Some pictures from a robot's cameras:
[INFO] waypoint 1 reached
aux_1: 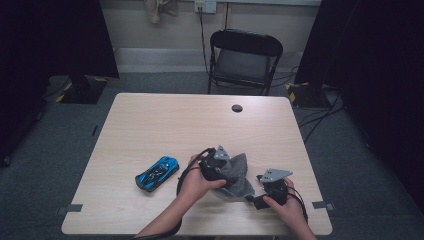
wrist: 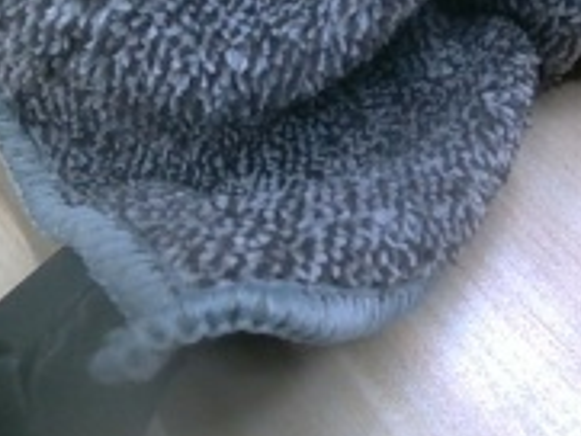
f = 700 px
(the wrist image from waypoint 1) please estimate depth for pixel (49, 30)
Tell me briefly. Measured from the camera, pixel (49, 30) is 8.5 centimetres away.
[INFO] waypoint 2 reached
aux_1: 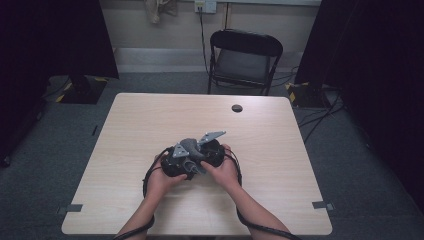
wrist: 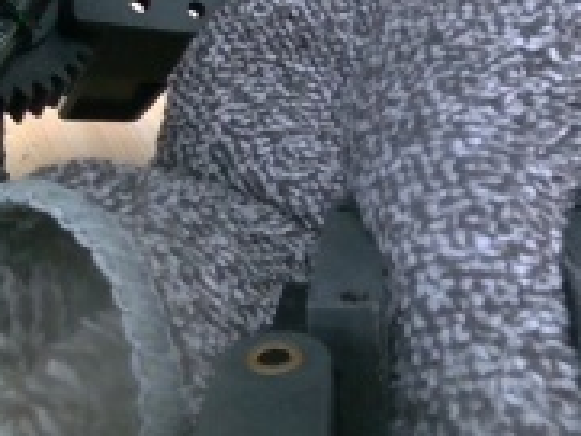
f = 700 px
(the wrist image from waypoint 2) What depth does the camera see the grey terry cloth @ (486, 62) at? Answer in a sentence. The picture puts the grey terry cloth @ (486, 62) at a depth of 8.1 centimetres.
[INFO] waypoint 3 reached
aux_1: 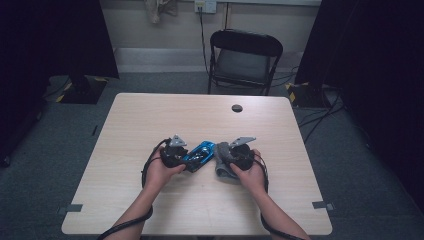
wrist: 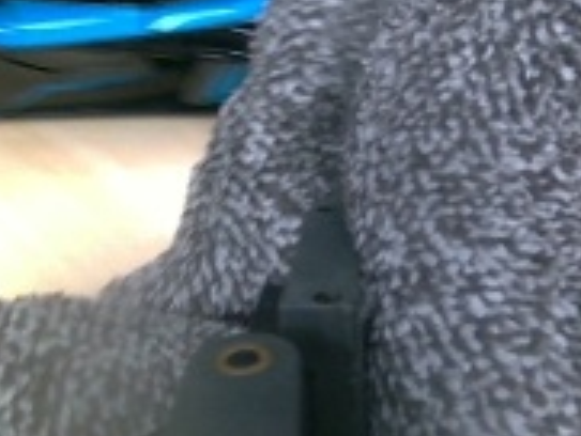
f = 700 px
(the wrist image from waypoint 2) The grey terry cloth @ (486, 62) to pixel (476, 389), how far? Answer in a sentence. The distance of the grey terry cloth @ (486, 62) from pixel (476, 389) is about 3.9 centimetres.
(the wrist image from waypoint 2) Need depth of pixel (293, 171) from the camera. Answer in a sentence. Relative to the camera, pixel (293, 171) sits at a depth of 10.0 centimetres.
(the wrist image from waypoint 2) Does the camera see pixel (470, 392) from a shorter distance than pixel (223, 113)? yes
